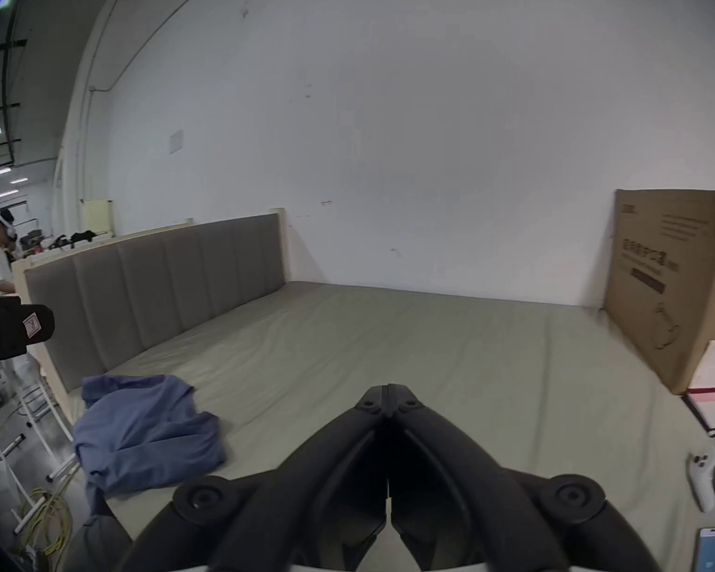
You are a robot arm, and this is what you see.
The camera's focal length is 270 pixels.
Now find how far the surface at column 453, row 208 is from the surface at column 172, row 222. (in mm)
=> Roughly 2098 millimeters
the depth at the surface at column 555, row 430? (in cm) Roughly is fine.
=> Roughly 34 centimeters
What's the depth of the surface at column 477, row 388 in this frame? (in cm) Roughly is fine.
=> Roughly 50 centimeters
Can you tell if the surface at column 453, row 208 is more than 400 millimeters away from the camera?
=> Yes
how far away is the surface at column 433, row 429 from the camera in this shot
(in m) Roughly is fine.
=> Roughly 0.07 meters
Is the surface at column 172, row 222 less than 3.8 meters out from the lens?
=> Yes
